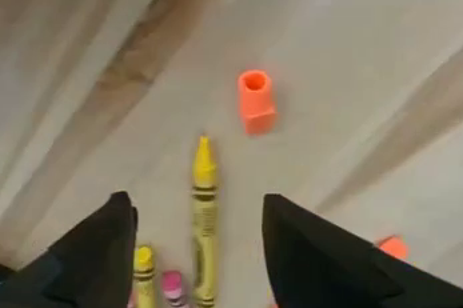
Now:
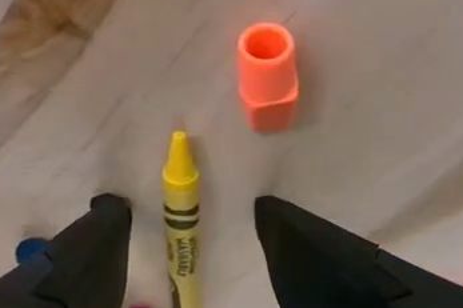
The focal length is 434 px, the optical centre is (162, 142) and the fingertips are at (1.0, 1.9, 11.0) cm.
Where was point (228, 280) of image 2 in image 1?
[239, 238]
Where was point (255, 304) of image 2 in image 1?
[256, 259]
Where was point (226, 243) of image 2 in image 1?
[236, 210]
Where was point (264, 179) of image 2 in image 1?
[256, 164]
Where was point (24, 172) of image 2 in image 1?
[100, 170]
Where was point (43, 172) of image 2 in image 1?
[113, 168]
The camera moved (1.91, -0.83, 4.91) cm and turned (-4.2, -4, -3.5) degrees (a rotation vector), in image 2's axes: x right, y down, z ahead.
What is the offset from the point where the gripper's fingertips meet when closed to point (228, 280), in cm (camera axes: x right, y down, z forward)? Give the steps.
In image 1: (239, 238)
Lens distortion: small
Without the rotation = (239, 238) rotated by (4.2, 4, 3.5) degrees = (264, 212)
Disparity in y = 212 - 280 = -68 px
Pixels from centre = 212 - 142 = 70 px
Depth = (focal length × move down - pixels from centre × move ahead) / disparity = (434 × (-0.83) - 70 × 4.91) / (-68) = (-360.22 - 343.7) / (-68) = -703.92 / (-68) = 10.4 cm
Right of the camera = (x - centre x) × depth / focal length = (228 - 162) × 10.4 / 434 = 1.6 cm
Down from the camera = (y - centre y) × depth / focal length = (280 - 142) × 10.4 / 434 = 3.3 cm
Offset = (right, down, depth) - fingertips = (1.6, 3.3, 10.4) - (1.0, 1.9, 11.0) = (0.6, 1.4, -0.6) cm
Would the fingertips close on that exact spot? maybe
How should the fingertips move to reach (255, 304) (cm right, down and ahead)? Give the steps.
In image 1: (256, 259)
Lens distortion: small
Without the rotation = (256, 259) rotated by (4.2, 4, 3.5) degrees = (280, 234)
Disparity in y = 234 - 304 = -70 px
Pixels from centre = 234 - 142 = 92 px
Depth = (focal length × move down - pixels from centre × move ahead) / disparity = (434 × (-0.83) - 92 × 4.91) / (-70) = (-360.22 - 451.72) / (-70) = -811.94 / (-70) = 11.6 cm
Right of the camera = (x - centre x) × depth / focal length = (255 - 162) × 11.6 / 434 = 2.5 cm
Down from the camera = (y - centre y) × depth / focal length = (304 - 142) × 11.6 / 434 = 4.3 cm
Offset = (right, down, depth) - fingertips = (2.5, 4.3, 11.6) - (1.0, 1.9, 11.0) = (1.5, 2.4, 0.6) cm
Would the fingertips close on that exact spot? no
